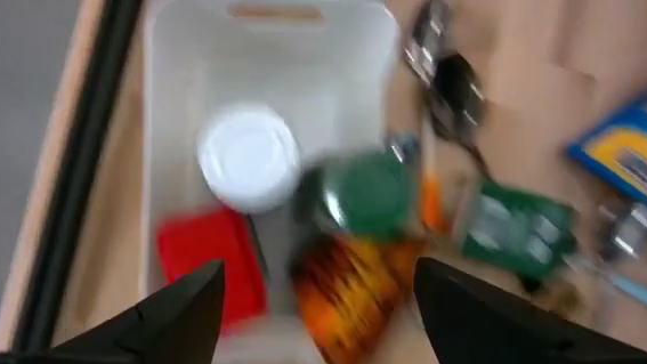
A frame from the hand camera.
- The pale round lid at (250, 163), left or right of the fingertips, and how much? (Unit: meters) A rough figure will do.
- It comes to 0.03 m left.
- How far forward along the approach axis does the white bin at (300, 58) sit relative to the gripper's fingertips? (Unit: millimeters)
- Approx. 206 mm.
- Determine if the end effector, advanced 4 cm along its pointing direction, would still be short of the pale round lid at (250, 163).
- Yes.
